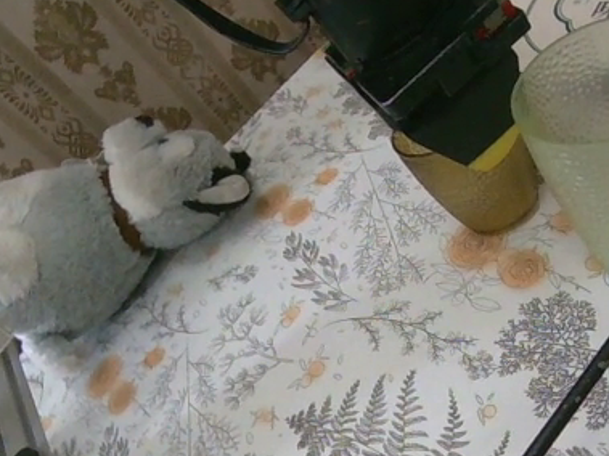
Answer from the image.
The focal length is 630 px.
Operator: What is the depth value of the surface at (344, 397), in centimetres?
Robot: Looks like 37.4 centimetres.
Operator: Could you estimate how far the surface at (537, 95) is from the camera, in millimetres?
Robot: The surface at (537, 95) sits about 271 millimetres away.
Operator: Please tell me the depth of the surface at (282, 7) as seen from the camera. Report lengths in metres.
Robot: The camera is 0.263 metres from the surface at (282, 7).
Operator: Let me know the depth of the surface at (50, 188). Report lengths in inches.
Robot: 21.2 inches from the camera.
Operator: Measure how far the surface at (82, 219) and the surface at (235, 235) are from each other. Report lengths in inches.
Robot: Around 4.8 inches.
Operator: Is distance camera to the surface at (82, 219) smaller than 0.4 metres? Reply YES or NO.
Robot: NO.
